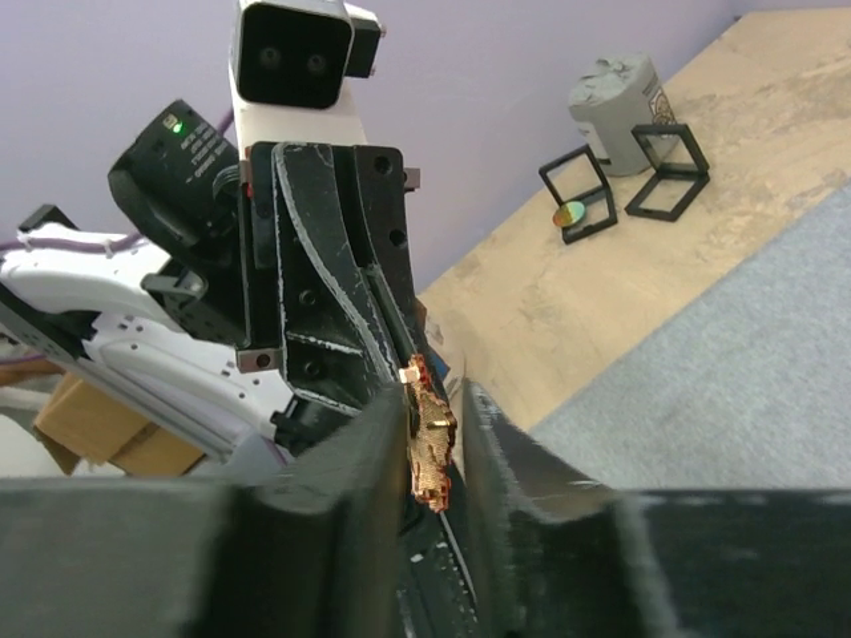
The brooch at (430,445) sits 0.016 m from the gripper's fingertips.
